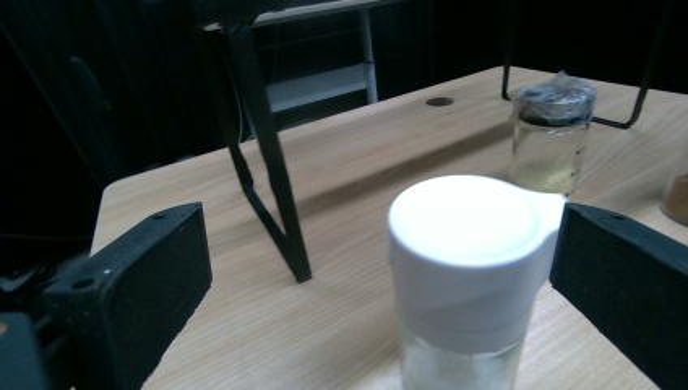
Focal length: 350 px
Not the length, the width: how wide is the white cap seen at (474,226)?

58 millimeters

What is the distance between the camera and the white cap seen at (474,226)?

131 millimeters

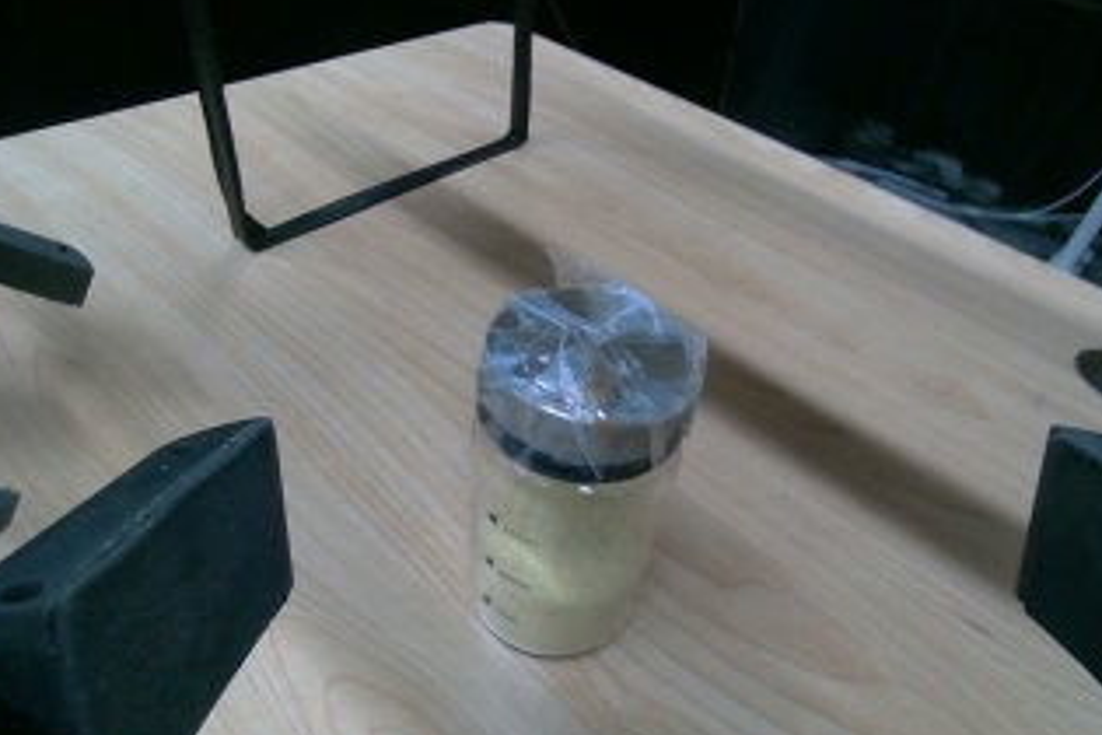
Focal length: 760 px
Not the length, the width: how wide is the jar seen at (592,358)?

52 millimeters

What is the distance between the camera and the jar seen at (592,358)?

184 millimeters

